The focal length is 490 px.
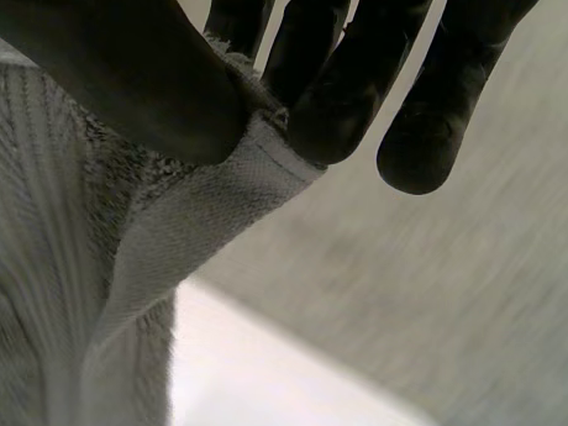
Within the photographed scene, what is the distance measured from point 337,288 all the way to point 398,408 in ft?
0.628

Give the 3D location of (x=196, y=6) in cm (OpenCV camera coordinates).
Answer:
(-12.2, -29.0, 66.8)

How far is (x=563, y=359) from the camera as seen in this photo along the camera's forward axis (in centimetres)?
66.5

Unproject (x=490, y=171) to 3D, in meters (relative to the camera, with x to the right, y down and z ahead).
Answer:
(0.266, -0.055, 0.638)

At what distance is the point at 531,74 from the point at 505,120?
0.062 meters

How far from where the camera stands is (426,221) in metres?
0.666

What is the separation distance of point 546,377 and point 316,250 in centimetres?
35.0

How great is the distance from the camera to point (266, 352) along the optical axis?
671mm

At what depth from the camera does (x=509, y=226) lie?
0.647 m

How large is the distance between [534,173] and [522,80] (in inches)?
4.61

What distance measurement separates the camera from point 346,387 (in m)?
0.692

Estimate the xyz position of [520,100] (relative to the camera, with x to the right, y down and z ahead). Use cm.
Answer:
(29.5, -14.1, 61.5)

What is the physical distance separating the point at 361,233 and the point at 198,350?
268 mm

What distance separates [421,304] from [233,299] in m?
0.272

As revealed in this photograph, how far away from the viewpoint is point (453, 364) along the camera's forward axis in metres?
0.695

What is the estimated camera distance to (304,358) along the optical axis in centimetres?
70.2

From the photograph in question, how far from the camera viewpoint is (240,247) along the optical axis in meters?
0.726

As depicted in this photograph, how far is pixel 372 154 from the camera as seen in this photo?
26.07 inches
